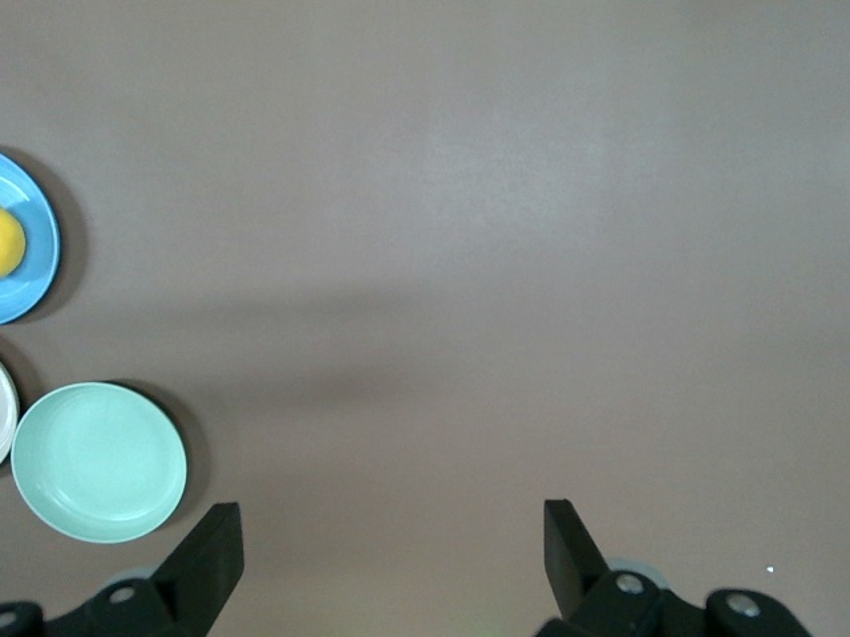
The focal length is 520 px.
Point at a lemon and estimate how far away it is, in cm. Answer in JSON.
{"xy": [7, 242], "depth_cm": 52.8}
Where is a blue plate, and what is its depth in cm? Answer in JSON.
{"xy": [33, 259], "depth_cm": 56.1}
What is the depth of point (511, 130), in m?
0.55
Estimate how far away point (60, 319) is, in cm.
58.7
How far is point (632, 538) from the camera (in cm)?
64.3
